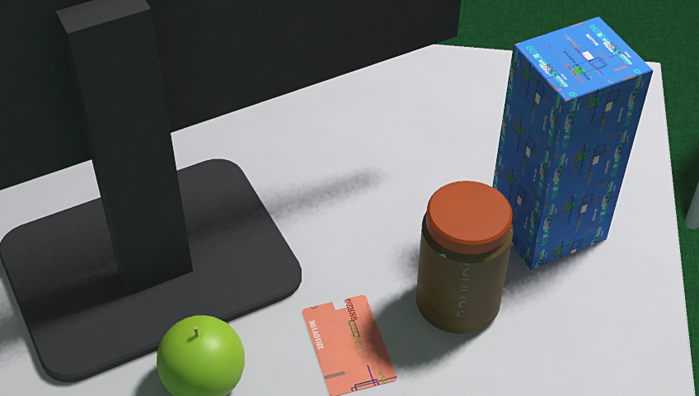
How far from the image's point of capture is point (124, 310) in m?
0.875

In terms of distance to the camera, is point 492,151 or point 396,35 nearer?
point 396,35

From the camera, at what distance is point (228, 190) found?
0.963 m

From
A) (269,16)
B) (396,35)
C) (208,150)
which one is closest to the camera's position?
(269,16)

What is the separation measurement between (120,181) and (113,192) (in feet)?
0.035

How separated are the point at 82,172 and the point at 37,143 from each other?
0.224 meters

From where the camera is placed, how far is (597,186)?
2.865ft

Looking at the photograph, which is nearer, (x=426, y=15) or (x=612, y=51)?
(x=612, y=51)

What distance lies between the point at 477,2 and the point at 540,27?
16.4 cm

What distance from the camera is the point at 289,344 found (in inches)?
34.08

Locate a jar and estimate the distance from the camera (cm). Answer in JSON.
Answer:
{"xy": [463, 256], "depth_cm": 80.0}

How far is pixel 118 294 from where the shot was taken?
88.6 cm

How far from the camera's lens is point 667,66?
2.399 m

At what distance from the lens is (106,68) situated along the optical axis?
718mm

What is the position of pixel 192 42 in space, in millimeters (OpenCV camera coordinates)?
(-111, -109, 772)

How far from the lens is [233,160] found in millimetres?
1001

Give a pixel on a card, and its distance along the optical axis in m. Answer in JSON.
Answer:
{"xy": [349, 346], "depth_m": 0.864}

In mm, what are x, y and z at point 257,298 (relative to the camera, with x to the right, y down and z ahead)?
(-74, 81, 884)

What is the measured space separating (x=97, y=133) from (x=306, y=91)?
34.4cm
